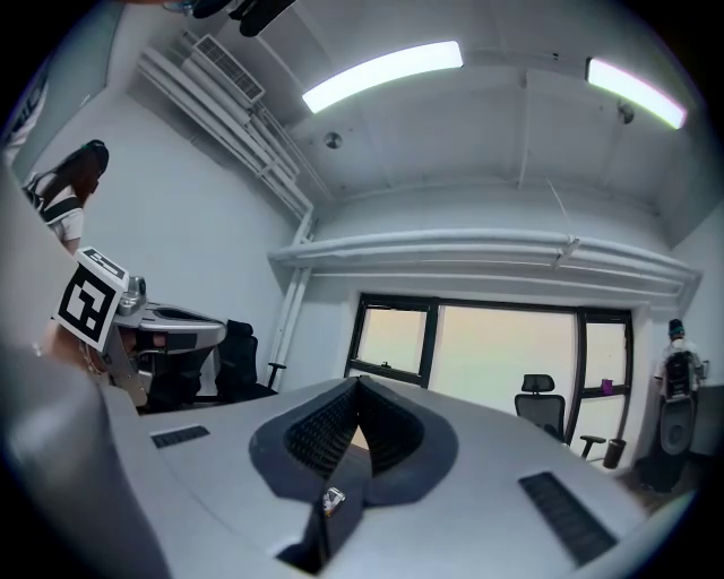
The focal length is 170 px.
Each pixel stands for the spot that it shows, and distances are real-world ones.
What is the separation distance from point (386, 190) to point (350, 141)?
2.472 feet

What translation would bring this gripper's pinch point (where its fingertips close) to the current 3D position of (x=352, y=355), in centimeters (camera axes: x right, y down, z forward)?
(-10.3, 68.1, 184.7)

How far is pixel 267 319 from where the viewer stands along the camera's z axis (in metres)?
2.04

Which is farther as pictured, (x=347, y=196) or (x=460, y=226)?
(x=347, y=196)

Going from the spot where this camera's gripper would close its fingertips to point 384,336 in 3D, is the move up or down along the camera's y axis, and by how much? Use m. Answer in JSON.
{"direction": "down", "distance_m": 0.441}

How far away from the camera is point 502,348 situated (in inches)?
52.36

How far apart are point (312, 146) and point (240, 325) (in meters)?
2.30

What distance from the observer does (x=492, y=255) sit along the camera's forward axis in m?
1.12

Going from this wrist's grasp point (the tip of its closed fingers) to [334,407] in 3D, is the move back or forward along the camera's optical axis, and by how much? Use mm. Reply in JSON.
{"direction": "back", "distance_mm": 27}

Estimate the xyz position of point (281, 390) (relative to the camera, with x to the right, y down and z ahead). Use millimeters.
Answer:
(-1030, 1240, 1894)

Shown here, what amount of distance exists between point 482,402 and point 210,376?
275.0 cm

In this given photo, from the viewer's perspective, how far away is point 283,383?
6.274ft

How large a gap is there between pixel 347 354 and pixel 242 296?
141.4 centimetres

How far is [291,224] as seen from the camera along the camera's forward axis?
2306 millimetres

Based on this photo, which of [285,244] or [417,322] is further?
[285,244]

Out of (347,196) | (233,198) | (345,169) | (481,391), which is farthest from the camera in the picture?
(347,196)

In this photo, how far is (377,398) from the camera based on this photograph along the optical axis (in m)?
0.09

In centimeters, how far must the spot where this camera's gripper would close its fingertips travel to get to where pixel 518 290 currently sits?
177.8

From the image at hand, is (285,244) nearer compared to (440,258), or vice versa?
(440,258)

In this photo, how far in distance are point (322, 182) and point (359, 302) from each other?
1675mm

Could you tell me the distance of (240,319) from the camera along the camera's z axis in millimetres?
1725

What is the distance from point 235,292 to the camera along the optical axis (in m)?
1.68

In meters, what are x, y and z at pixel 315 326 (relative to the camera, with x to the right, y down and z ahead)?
(-0.564, 0.393, 2.003)

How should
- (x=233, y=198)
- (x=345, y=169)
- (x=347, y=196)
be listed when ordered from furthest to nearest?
1. (x=347, y=196)
2. (x=345, y=169)
3. (x=233, y=198)

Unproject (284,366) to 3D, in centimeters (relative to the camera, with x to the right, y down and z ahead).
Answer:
(-79.3, 75.3, 159.1)

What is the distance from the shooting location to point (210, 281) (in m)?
1.43

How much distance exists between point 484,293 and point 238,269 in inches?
100.87
